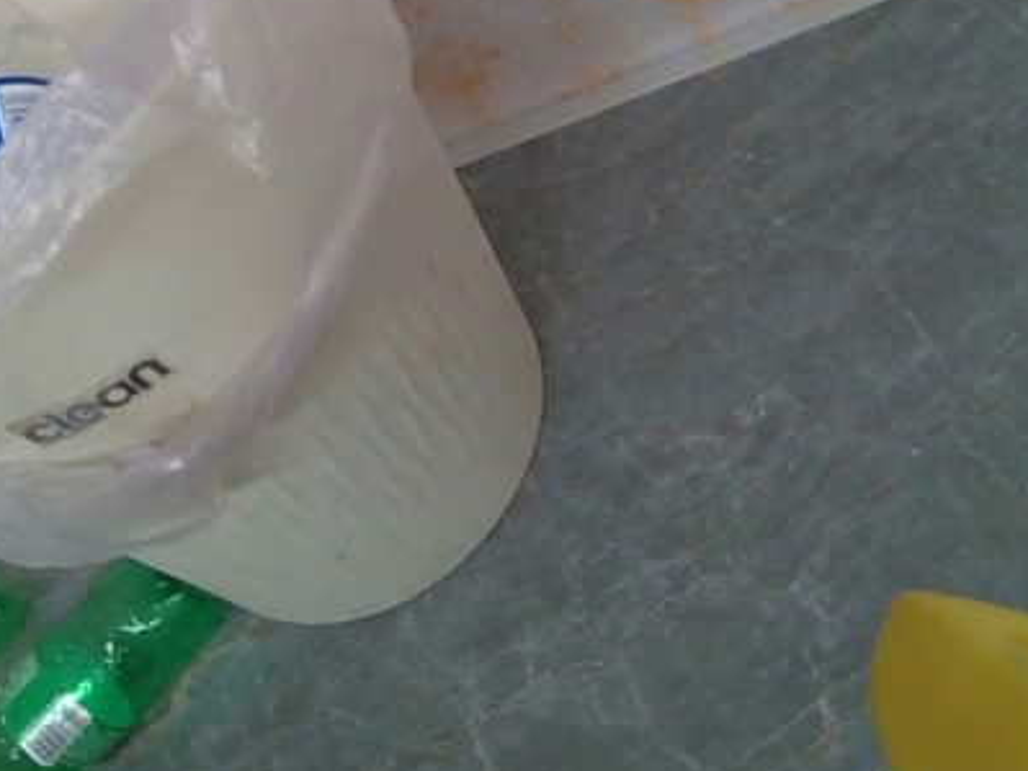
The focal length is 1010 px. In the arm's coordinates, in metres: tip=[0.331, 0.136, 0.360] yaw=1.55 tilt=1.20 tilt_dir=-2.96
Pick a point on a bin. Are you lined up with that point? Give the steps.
Bin: at (307, 429)
Spot straight below the gripper: below the image
Gap right in the image ≈ -0.115 m
Gap up in the image ≈ 0.148 m
Image right, in the arm's axes = (cos(yaw), sin(yaw)) = (cos(1.55), sin(1.55)) = (0.021, 1.000)
Image up, in the arm's axes = (-sin(yaw), cos(yaw)) = (-1.000, 0.021)
Move = gap right · image right + gap up · image up = -0.115 · (0.021, 1.000) + 0.148 · (-1.000, 0.021) = (-0.150, -0.112) m
Target = tip + move = (0.331, 0.136) + (-0.150, -0.112) = (0.181, 0.024) m
Length of the move = √((-0.150)² + (-0.112)²) = 0.187 m
Lined up (within 0.02 m)? 0.187 ≥ 0.02, so no
